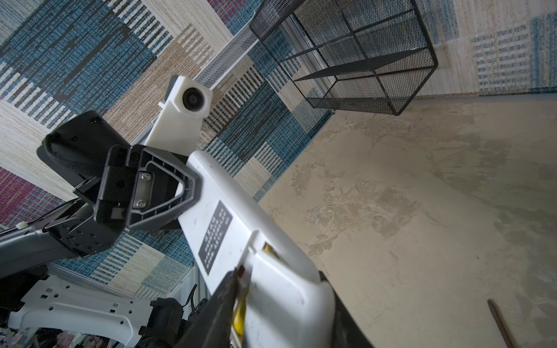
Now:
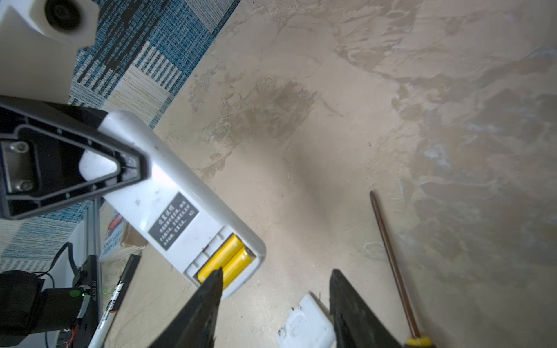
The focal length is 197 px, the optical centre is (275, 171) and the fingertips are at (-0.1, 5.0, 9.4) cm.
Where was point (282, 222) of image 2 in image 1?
[395, 309]
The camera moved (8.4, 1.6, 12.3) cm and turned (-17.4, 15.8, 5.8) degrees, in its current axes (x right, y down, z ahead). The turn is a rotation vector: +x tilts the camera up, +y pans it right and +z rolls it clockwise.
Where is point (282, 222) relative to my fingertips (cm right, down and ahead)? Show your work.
Match in image 1: (395, 309)
Lens distortion: small
Corrected for the turn = (395, 309) rotated by (17.4, -15.8, -5.8) degrees = (327, 217)
Parallax in x = 327 - 282 = 45 px
Pixels from centre = 327 - 275 = 52 px
Depth = (focal length * move right - pixels from centre * move ahead) / parallax = (197 * 8.4 - 52 * 12.3) / 45 = (1654.8 - 639.6) / 45 = 1015.2 / 45 = 22.6 cm
Right of the camera ≈ 0.8 cm
Down from the camera ≈ 5.5 cm
Offset = (right, down, depth) - fingertips = (0.8, 5.5, 22.6) - (-0.1, 5.0, 9.4) = (0.9, 0.5, 13.2) cm
Is that point where the fingertips would close? no
